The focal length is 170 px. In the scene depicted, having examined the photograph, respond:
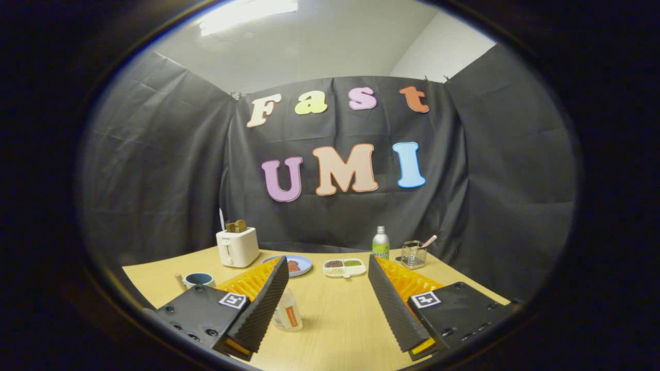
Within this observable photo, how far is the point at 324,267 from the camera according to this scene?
0.574 m

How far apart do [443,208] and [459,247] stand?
11.18 inches

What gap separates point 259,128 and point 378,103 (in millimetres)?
882

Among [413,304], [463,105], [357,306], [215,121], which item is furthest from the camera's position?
[215,121]

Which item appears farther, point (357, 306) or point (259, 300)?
point (357, 306)

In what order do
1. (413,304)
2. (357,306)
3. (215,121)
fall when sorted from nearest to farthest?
(413,304), (357,306), (215,121)

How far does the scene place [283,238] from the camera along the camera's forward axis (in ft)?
3.255

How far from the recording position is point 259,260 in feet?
2.076

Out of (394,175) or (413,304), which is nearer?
(413,304)

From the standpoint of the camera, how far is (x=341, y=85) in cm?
105.0

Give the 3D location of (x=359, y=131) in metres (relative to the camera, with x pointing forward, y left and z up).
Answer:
(0.956, -0.148, 0.421)

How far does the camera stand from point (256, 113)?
113.9 cm

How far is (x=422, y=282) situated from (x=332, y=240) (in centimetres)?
88.8

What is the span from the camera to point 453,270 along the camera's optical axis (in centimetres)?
40.3

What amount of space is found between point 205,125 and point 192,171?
1.424ft

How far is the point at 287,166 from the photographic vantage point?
1011mm

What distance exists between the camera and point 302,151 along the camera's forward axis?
1.001 m

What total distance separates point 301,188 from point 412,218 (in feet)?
2.123

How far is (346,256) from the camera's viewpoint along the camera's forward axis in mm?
695

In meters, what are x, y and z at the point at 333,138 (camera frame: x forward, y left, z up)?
(0.975, 0.008, 0.371)

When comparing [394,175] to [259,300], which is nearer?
[259,300]

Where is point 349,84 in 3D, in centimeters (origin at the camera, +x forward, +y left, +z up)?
(104.1, -11.2, 94.4)

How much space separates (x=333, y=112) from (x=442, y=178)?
824mm
